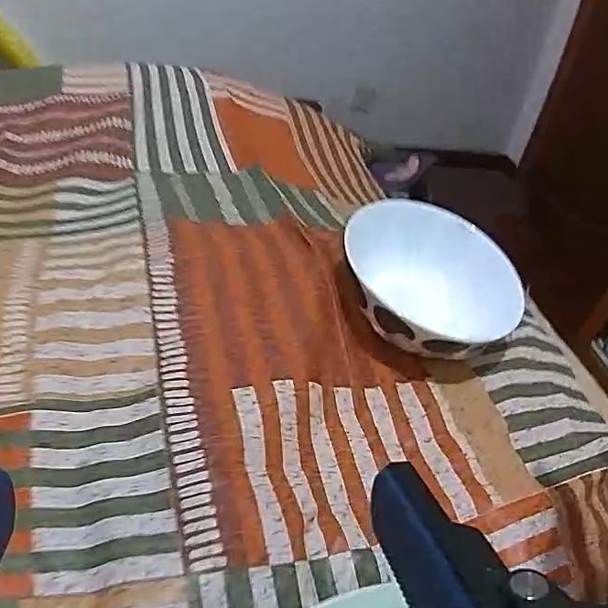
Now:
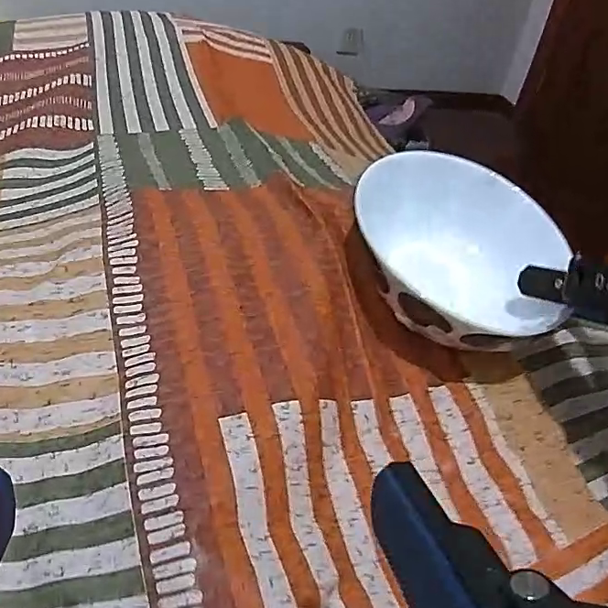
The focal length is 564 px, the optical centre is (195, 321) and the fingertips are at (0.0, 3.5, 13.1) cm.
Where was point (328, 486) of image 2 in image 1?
[313, 446]
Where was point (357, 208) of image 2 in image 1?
[346, 243]
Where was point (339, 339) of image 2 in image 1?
[326, 340]
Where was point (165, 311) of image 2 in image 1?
[193, 312]
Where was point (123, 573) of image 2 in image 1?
[155, 494]
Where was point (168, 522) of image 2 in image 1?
[192, 457]
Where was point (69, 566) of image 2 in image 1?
[113, 489]
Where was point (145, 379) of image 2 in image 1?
[176, 359]
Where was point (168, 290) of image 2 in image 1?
[197, 297]
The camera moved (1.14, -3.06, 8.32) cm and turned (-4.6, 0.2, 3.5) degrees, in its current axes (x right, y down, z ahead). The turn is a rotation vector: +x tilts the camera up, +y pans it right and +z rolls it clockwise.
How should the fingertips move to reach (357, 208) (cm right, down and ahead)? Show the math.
In image 1: (346, 243)
Lens distortion: too large to triangulate
Depth: about 28.5 cm
Right of the camera: about 8.5 cm
Down from the camera: about -6.0 cm
Offset = (right, down, depth) - fingertips = (8.5, -6.0, 28.5) - (0.0, 3.5, 13.1) = (8.5, -9.5, 15.4) cm
Between the fingers? no
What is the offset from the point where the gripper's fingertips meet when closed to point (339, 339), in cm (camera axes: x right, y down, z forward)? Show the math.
In image 1: (326, 340)
Lens distortion: small
Without the rotation = (326, 340) rotated by (4.6, -0.2, -3.5) degrees = (324, 287)
Parallax in y = 287 - 339 = -52 px
Pixels from centre = 287 - 321 = -34 px
Depth = (focal length * move down - pixels from centre * move ahead) / parallax = (564 * (-3.06) - (-34) * 8.32) / (-52) = (-1725.84 - (-282.88)) / (-52) = -1442.96 / (-52) = 27.7 cm
Right of the camera: about 7.2 cm
Down from the camera: about 0.9 cm
Offset = (right, down, depth) - fingertips = (7.2, 0.9, 27.7) - (0.0, 3.5, 13.1) = (7.2, -2.6, 14.6) cm
Between the fingers? no
